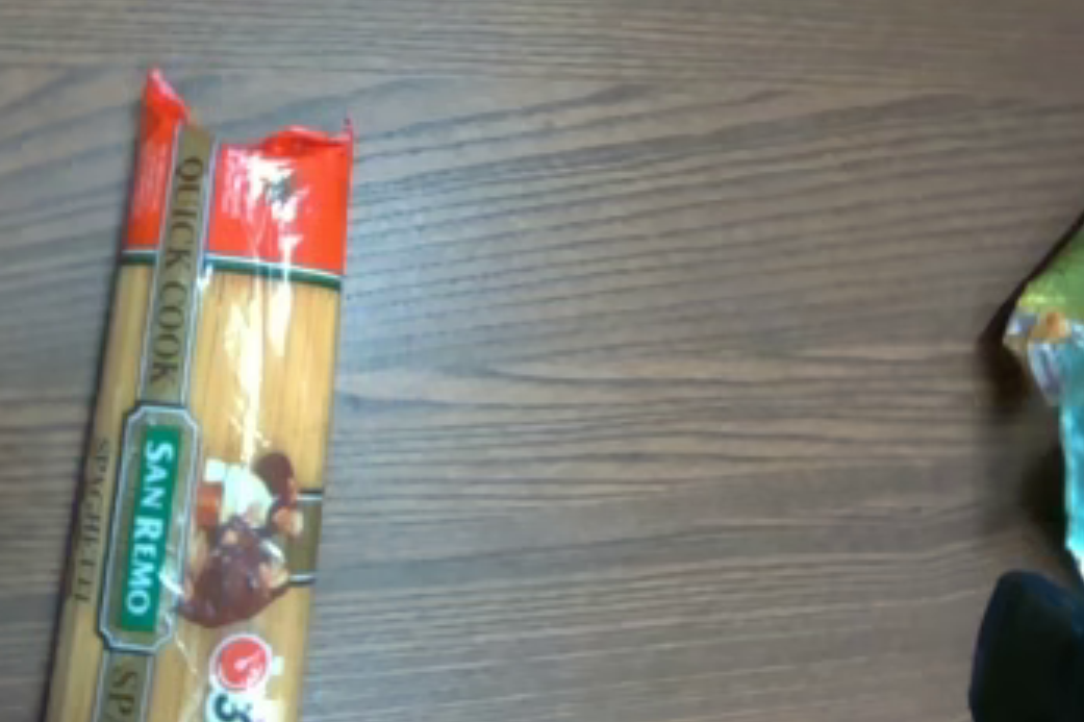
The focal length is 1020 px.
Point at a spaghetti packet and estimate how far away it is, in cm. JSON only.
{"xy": [176, 692], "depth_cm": 32.7}
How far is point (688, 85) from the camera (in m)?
0.454
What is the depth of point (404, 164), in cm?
41.4
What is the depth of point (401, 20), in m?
0.424
